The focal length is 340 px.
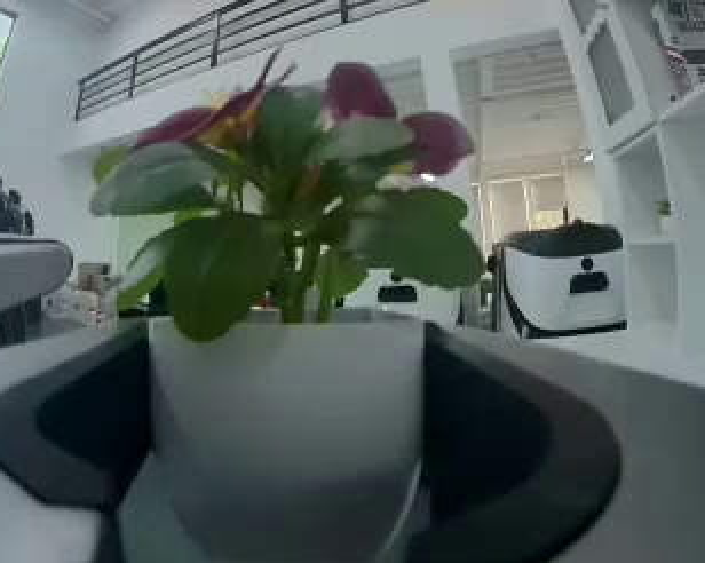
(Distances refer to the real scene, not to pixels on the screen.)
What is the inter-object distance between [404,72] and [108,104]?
3.946m

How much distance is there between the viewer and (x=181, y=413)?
76 millimetres

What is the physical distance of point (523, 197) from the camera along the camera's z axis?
5345 millimetres

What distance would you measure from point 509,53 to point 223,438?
275.4cm

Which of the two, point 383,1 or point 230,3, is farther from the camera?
point 230,3

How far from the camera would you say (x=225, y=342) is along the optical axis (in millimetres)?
73

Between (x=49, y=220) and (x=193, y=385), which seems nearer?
(x=193, y=385)

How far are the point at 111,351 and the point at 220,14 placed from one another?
3971 mm

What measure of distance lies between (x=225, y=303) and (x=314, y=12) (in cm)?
322.0

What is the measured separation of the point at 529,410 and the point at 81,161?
5.915 meters

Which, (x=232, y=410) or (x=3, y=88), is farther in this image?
(x=3, y=88)

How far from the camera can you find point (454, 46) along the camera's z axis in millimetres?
1892

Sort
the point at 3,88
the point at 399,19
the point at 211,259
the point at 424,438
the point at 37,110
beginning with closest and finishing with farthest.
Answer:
the point at 211,259 → the point at 424,438 → the point at 399,19 → the point at 3,88 → the point at 37,110

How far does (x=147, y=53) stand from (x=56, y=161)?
2198 millimetres

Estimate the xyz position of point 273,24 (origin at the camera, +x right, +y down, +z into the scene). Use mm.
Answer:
(-673, -2326, 2487)

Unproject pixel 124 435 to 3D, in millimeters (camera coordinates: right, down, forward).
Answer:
(-49, 39, 71)

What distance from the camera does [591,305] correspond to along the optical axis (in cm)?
128.3

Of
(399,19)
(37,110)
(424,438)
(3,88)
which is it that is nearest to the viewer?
(424,438)

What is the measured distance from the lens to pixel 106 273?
4362mm

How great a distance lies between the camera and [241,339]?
0.240ft

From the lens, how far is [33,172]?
340.2 cm

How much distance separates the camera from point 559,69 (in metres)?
2.385

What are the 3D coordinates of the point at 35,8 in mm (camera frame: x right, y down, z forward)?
(-4527, -3552, 2524)
